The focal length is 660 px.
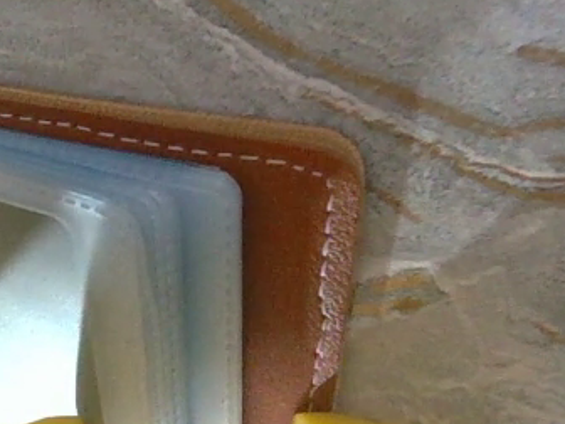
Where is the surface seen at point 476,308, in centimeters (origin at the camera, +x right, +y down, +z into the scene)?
(2.2, 1.1, 7.9)

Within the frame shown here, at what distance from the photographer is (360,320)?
8.5 cm

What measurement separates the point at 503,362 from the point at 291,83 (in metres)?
0.041

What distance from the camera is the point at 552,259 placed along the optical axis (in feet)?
0.242

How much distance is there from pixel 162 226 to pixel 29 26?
31mm

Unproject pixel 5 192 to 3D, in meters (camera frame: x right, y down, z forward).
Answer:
(-0.036, -0.002, 0.081)

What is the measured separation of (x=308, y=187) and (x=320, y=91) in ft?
0.037

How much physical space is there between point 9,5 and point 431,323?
6.6 cm

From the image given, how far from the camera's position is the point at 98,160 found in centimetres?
8.1

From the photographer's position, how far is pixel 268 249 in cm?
8.1

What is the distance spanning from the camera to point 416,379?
0.286 ft

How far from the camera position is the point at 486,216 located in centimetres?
7.4

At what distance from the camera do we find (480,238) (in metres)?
0.075

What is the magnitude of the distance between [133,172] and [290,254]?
0.021 meters

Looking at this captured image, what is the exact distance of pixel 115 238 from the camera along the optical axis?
0.249 feet

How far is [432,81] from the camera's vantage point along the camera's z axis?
0.224 ft

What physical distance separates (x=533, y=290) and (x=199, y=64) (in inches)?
1.76

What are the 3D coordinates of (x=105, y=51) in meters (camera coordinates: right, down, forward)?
(-0.022, -0.020, 0.078)

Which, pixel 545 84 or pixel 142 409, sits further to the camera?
pixel 142 409
